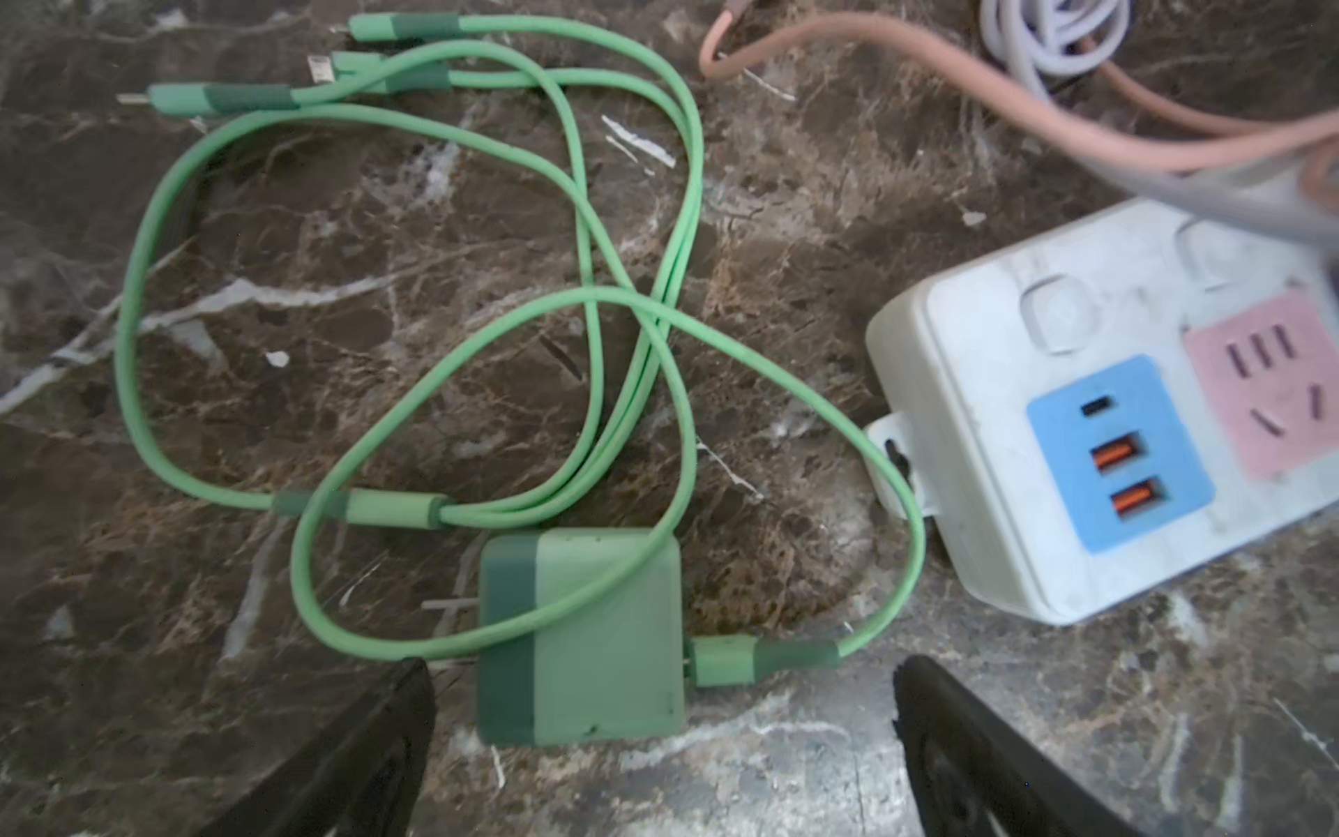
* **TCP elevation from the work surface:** 3 centimetres
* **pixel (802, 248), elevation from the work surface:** 0 centimetres
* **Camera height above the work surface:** 13 centimetres
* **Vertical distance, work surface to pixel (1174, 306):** 3 centimetres
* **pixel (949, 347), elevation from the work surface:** 3 centimetres
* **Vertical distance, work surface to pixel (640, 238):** 0 centimetres
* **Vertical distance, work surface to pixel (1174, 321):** 3 centimetres
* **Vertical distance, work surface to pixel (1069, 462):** 3 centimetres
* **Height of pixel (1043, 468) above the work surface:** 3 centimetres
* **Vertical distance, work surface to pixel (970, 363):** 3 centimetres
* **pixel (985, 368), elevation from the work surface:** 3 centimetres
